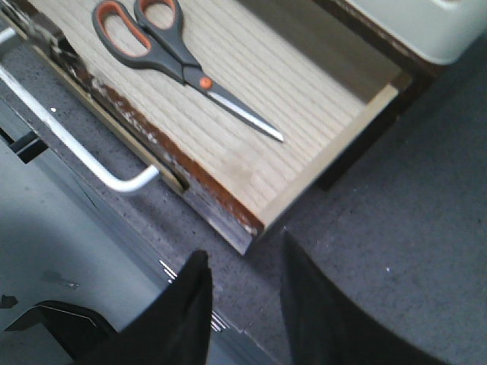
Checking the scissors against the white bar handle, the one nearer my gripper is the white bar handle.
